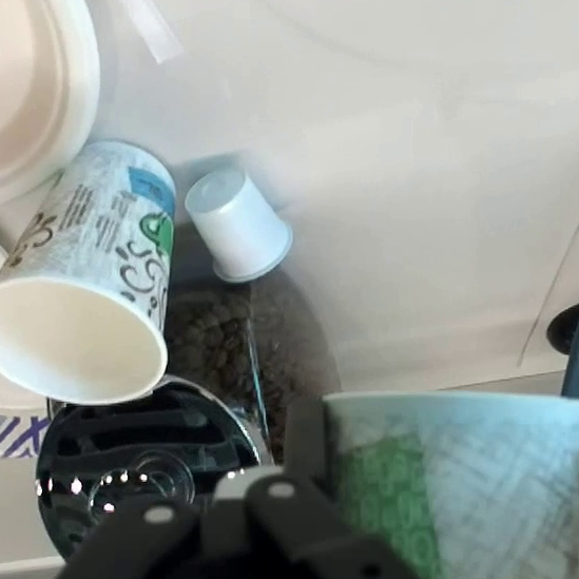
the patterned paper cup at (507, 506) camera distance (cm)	14.6
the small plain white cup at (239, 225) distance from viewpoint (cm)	40.9
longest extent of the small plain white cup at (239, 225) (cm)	6.2
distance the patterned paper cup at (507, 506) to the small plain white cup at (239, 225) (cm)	29.1
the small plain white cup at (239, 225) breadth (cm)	4.2
